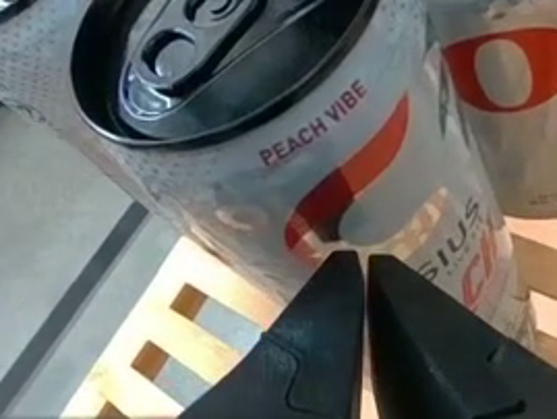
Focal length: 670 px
> Which is nearest the camera out of the spot at pixel (417, 50) and the spot at pixel (481, 285)?
A: the spot at pixel (417, 50)
B: the spot at pixel (481, 285)
A
> Estimate depth: the spot at pixel (208, 131).
A: 6.6 inches
B: 3.7 inches
B
> How far is it from the spot at pixel (208, 131) over to the spot at pixel (481, 285)?
A: 4.3 inches
B: 2.9 inches
B
> The spot at pixel (191, 19) and the spot at pixel (261, 308): which of them is farther from the lens?
A: the spot at pixel (261, 308)
B: the spot at pixel (191, 19)
A
